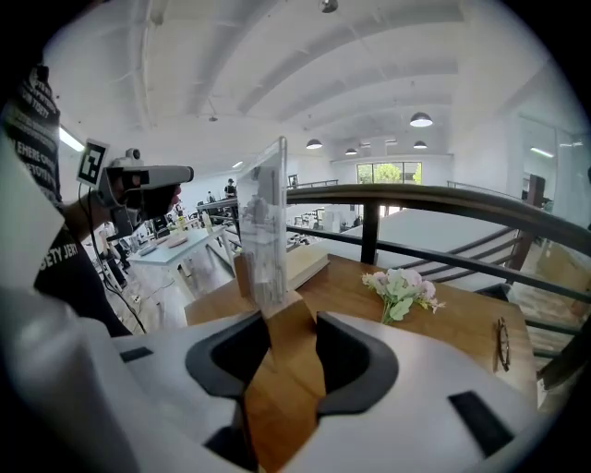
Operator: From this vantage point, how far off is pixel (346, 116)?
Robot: Approximately 372.7 centimeters.
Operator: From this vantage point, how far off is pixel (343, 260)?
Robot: Approximately 55.2 centimeters.
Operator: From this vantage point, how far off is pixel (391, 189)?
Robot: Approximately 39.6 centimeters.
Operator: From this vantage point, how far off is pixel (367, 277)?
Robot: Approximately 39.0 centimeters.
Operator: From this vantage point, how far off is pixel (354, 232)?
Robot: Approximately 217.7 centimeters.
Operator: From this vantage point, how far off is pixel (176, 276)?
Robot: Approximately 88.6 centimeters.
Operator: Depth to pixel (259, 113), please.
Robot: Approximately 351.3 centimeters.
